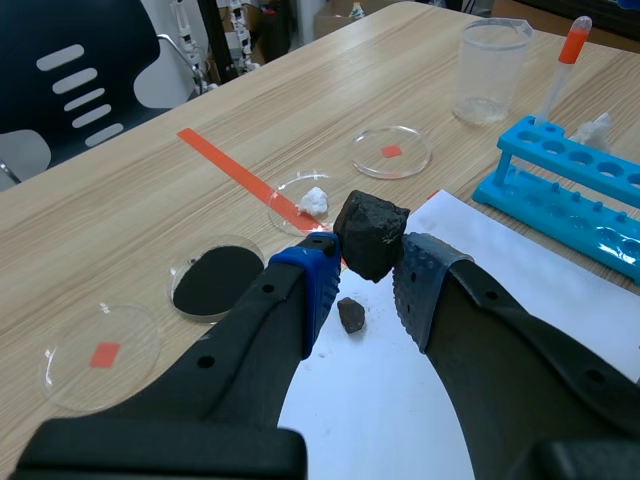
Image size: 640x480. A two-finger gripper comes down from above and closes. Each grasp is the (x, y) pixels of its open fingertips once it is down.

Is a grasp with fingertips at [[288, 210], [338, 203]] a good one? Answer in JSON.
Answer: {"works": true}

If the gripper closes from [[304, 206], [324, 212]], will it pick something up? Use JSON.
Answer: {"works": false, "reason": "too_narrow"}

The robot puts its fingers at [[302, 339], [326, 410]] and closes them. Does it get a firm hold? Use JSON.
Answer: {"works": false, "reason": "misses"}

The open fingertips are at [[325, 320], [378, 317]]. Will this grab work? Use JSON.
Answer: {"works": true}

